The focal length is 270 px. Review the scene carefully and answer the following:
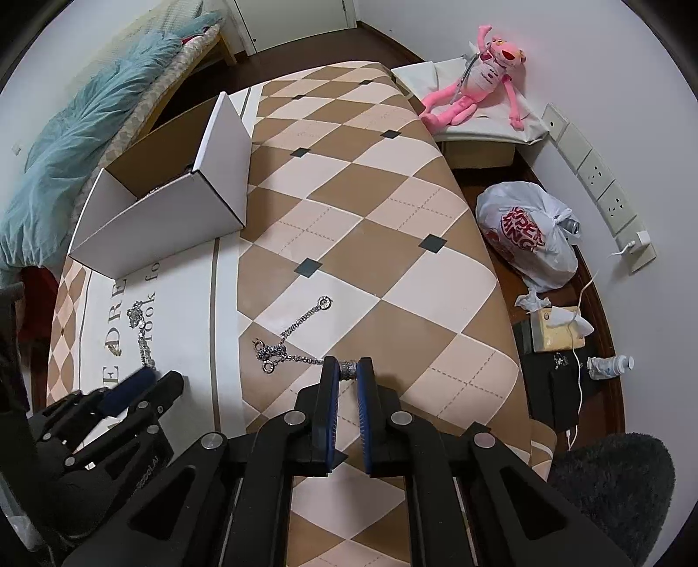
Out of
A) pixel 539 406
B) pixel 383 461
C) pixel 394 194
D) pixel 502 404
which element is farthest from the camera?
pixel 539 406

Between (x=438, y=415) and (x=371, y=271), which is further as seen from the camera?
(x=371, y=271)

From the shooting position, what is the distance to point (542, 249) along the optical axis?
0.435 metres

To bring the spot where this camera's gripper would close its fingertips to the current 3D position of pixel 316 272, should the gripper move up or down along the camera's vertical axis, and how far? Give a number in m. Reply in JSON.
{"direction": "up", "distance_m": 0.052}

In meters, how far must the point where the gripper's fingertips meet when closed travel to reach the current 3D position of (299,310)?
0.056

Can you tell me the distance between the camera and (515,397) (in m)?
0.128

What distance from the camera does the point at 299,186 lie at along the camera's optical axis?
200 millimetres

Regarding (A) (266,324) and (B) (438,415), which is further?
(A) (266,324)

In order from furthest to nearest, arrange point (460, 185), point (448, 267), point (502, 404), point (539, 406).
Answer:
point (460, 185) > point (539, 406) > point (448, 267) > point (502, 404)

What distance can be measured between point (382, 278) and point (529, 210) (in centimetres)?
47.9

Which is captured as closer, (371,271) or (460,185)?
(371,271)

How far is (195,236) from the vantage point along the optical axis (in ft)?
0.615

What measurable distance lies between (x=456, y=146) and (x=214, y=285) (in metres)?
0.638

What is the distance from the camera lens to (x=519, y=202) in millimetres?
496

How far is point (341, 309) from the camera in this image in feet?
0.531

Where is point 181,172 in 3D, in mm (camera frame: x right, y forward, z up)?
(-185, 236, 140)

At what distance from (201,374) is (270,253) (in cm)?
9.9

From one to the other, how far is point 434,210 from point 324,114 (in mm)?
165

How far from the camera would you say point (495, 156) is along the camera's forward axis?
1.877 ft

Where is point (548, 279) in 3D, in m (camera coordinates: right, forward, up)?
(0.468, 0.498, 0.040)

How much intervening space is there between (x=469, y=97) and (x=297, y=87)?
1.814 feet

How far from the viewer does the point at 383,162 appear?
195mm

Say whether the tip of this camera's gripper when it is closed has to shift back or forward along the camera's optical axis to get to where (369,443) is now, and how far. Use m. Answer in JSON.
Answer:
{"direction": "back", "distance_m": 0.059}

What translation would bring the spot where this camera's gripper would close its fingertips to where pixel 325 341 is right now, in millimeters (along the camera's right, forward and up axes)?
(-14, 28, 10)

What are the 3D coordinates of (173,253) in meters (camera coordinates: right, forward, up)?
(-0.152, 0.199, 0.038)

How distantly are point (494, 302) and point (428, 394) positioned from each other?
0.225 feet

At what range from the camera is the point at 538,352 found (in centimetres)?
46.9
